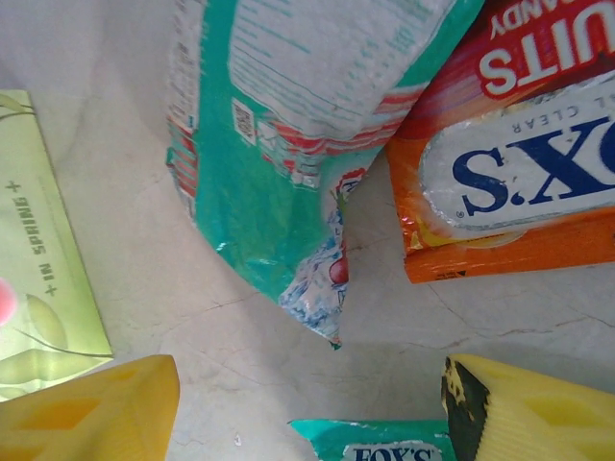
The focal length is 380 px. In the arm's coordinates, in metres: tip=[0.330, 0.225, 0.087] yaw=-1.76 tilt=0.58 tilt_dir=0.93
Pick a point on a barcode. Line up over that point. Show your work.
Barcode: pixel (242, 114)
Where the gripper would land: (400, 282)
Gap right in the image ≈ -0.036 m
Gap up in the image ≈ 0.065 m
Image right, in the arm's axes = (cos(yaw), sin(yaw)) = (cos(-1.76), sin(-1.76)) = (-0.188, -0.982)
Image up, in the arm's axes = (-sin(yaw), cos(yaw)) = (0.982, -0.188)
Move = gap right · image right + gap up · image up = -0.036 · (-0.188, -0.982) + 0.065 · (0.982, -0.188) = (0.071, 0.023) m
Target = tip + move = (0.330, 0.225) + (0.071, 0.023) = (0.401, 0.248) m
Distance to move = √(0.071² + 0.023²) = 0.075 m
Lined up to begin with (within 0.02 m)? 0.075 ≥ 0.02, so no
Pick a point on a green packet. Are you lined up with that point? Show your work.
Green packet: pixel (338, 441)
Where the gripper would land: (400, 282)
Gap right in the image ≈ -0.017 m
Gap up in the image ≈ -0.069 m
Image right, in the arm's axes = (cos(yaw), sin(yaw)) = (cos(-1.76), sin(-1.76)) = (-0.188, -0.982)
Image up, in the arm's axes = (-sin(yaw), cos(yaw)) = (0.982, -0.188)
Move = gap right · image right + gap up · image up = -0.017 · (-0.188, -0.982) + (-0.069) · (0.982, -0.188) = (-0.065, 0.030) m
Target = tip + move = (0.330, 0.225) + (-0.065, 0.030) = (0.265, 0.255) m
Distance to move = √((-0.065)² + 0.030²) = 0.072 m
Lined up (within 0.02 m)? 0.072 ≥ 0.02, so no
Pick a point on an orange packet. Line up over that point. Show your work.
Orange packet: pixel (501, 154)
Where the gripper would land: (400, 282)
Gap right in the image ≈ 0.035 m
Gap up in the image ≈ 0.052 m
Image right, in the arm's axes = (cos(yaw), sin(yaw)) = (cos(-1.76), sin(-1.76)) = (-0.188, -0.982)
Image up, in the arm's axes = (-sin(yaw), cos(yaw)) = (0.982, -0.188)
Move = gap right · image right + gap up · image up = 0.035 · (-0.188, -0.982) + 0.052 · (0.982, -0.188) = (0.044, -0.044) m
Target = tip + move = (0.330, 0.225) + (0.044, -0.044) = (0.374, 0.181) m
Distance to move = √(0.044² + (-0.044)²) = 0.062 m
Lined up to begin with (within 0.02 m)? 0.062 ≥ 0.02, so no
